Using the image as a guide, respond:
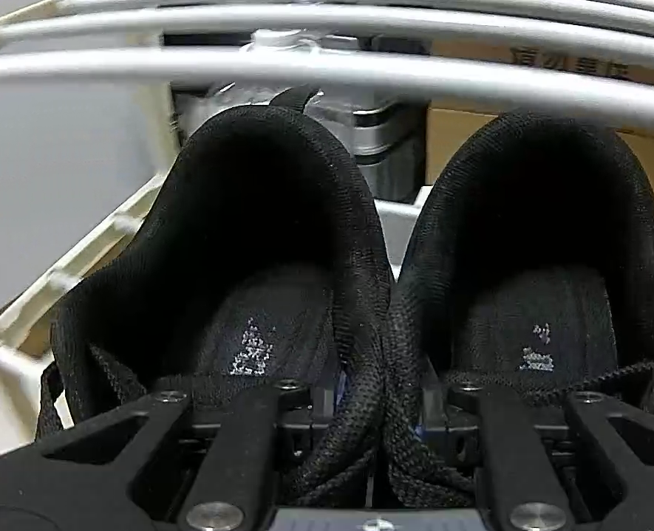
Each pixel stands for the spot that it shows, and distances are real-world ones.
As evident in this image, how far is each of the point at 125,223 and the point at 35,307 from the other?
0.351ft

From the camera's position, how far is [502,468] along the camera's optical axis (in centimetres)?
6.7

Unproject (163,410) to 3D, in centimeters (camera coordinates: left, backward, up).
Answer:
(2.7, -8.6, -2.4)

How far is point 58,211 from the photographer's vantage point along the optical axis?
54.3 centimetres

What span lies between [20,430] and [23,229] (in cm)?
26.3

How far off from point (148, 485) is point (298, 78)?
0.347 ft

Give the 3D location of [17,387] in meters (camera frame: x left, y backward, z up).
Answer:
(0.207, -0.317, -0.083)

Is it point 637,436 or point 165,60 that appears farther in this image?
point 165,60

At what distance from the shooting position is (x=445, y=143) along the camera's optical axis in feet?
2.056

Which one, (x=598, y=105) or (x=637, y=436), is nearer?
(x=637, y=436)

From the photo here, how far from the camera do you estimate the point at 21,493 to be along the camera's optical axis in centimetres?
6.1

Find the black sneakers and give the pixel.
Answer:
[380, 287]

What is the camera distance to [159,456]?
0.076 metres

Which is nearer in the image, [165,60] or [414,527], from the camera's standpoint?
[414,527]

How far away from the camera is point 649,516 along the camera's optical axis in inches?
2.12

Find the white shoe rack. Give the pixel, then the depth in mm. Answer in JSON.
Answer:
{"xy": [401, 81], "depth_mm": 136}

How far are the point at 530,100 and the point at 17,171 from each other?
514mm

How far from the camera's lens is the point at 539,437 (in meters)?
0.074

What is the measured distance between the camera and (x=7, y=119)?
455mm
